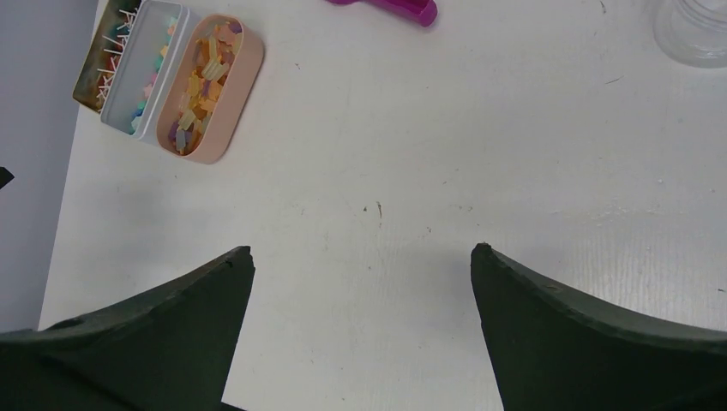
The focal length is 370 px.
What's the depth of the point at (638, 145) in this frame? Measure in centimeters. 28.0 centimeters
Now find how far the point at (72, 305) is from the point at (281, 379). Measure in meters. 0.424 meters
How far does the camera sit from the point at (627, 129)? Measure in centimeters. 28.5 centimeters
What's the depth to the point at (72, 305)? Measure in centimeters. 58.3 centimeters
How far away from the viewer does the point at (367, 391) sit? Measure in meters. 0.345 meters
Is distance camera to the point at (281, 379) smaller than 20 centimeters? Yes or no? no
